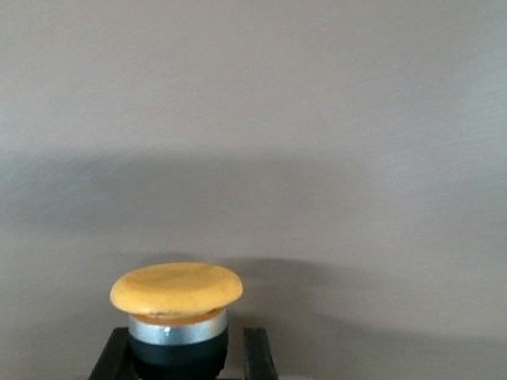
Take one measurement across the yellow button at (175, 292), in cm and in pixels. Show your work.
Actual size ~ 3.9 cm
Edges: (109, 297), (243, 288)
Size in the image = sqrt((243 - 109)**2 + (297 - 288)**2) = 134 px
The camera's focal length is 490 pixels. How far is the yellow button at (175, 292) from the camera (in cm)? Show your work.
Distance = focal length * actual size / size in the image = 490 * 3.9 / 134 = 14.3 cm
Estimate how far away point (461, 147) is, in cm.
16.8
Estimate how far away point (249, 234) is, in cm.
18.3
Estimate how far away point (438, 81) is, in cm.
17.0
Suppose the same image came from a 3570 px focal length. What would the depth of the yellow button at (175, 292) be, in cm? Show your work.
Distance = focal length * actual size / size in the image = 3570 * 3.9 / 134 = 103.9 cm
